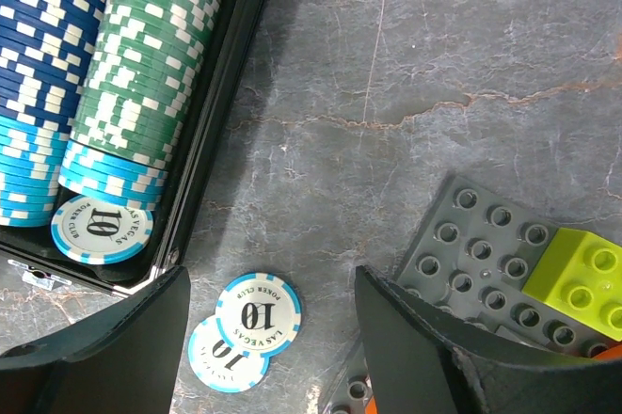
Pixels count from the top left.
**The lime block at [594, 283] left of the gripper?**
no

